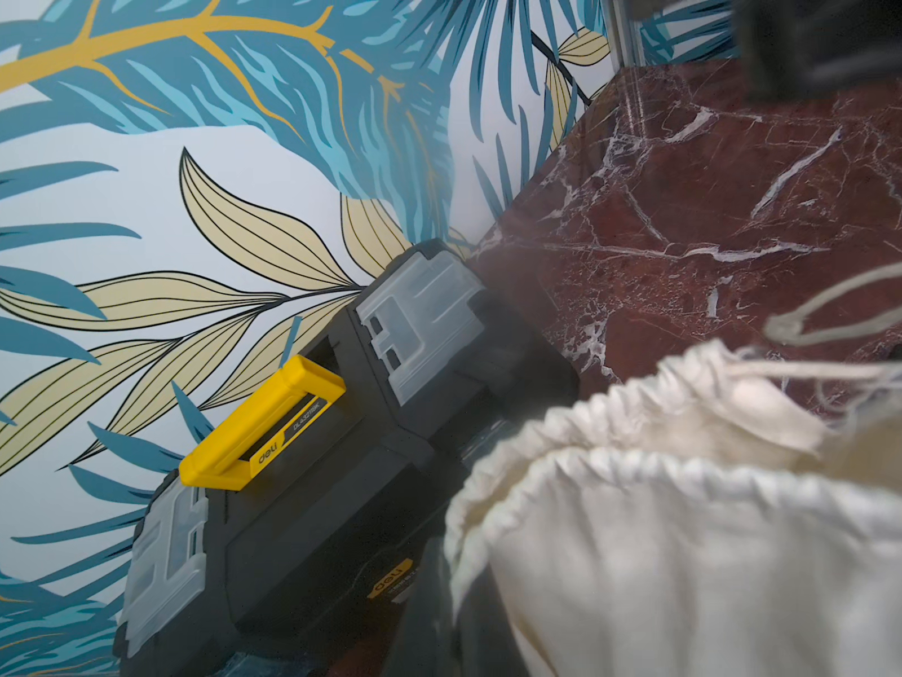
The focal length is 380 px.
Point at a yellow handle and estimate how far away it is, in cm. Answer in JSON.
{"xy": [213, 469], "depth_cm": 28.5}
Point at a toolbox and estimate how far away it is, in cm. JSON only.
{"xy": [278, 555], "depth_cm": 26.8}
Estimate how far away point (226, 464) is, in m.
0.290
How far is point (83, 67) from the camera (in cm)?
32.4
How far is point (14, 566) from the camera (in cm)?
40.9
